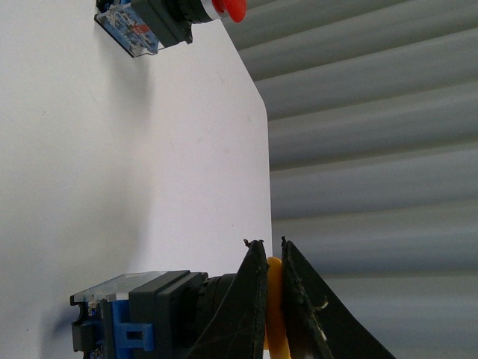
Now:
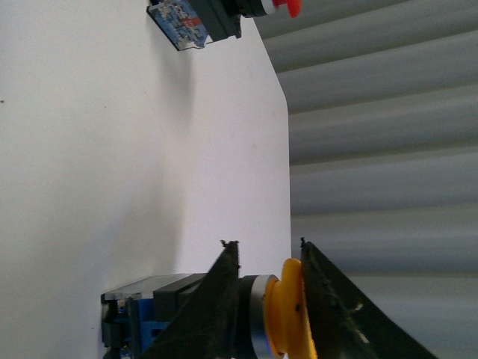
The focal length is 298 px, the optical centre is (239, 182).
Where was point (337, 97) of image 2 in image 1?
[318, 101]
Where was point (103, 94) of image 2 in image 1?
[44, 100]
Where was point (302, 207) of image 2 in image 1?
[288, 211]
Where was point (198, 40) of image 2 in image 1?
[150, 46]
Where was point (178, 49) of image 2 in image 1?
[132, 56]
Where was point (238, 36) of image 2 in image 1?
[189, 41]
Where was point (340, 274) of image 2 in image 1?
on the gripper
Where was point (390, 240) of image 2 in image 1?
[375, 240]
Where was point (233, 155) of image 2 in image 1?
[201, 159]
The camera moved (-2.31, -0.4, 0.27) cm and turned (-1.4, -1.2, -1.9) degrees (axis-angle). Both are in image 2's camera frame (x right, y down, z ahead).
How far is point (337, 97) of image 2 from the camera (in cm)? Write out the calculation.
Match in image 1: (318, 101)
Lens distortion: small
Corrected for the turn = (318, 101) rotated by (1.4, 1.2, 1.9) degrees = (328, 95)
Disparity in x = 328 − 337 = -9 px, too small to triangulate
Estimated depth ≈ 76.7 cm
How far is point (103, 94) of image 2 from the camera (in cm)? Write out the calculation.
Match in image 1: (44, 100)
Lens distortion: small
Corrected for the turn = (44, 100) rotated by (1.4, 1.2, 1.9) degrees = (54, 87)
Disparity in x = 54 − 103 = -49 px
Pixels from centre = 54 − 239 = -185 px
Depth = (focal length × move right − pixels from centre × move ahead) / disparity = (298 × (-2.31) − (-185) × 0.27) / (-49) = (-688.38 − (-49.95)) / (-49) = -638.43 / (-49) = 13.0 cm
